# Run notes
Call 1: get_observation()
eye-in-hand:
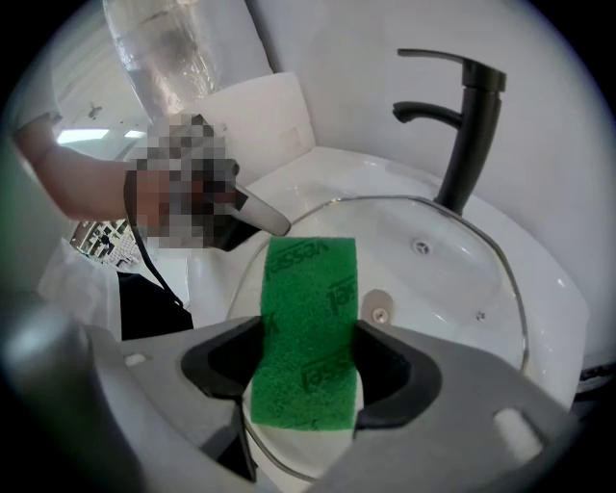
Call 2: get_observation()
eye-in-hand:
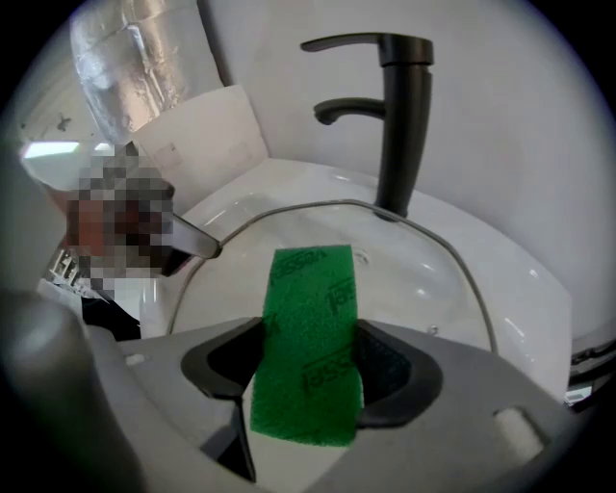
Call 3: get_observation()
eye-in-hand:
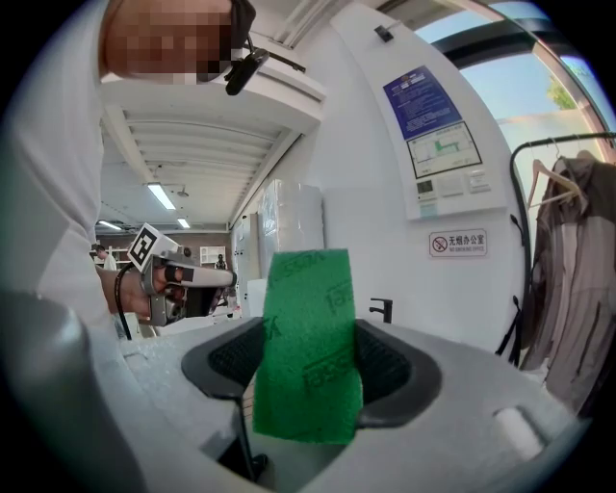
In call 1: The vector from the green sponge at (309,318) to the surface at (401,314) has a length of 128 mm.
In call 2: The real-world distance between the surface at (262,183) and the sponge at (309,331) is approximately 302 mm.
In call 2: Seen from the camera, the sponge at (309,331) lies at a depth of 88 mm.
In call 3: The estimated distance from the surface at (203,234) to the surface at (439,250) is 5596 mm.
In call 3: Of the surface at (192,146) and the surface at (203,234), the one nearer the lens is the surface at (192,146).
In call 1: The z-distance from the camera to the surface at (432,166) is 192 mm.
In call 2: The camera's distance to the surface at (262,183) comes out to 294 mm.
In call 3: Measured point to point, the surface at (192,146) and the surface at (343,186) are 2033 mm apart.
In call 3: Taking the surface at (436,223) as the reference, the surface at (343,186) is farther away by 432 mm.
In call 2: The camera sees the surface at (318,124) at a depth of 235 mm.
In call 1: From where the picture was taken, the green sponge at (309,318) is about 89 mm away.
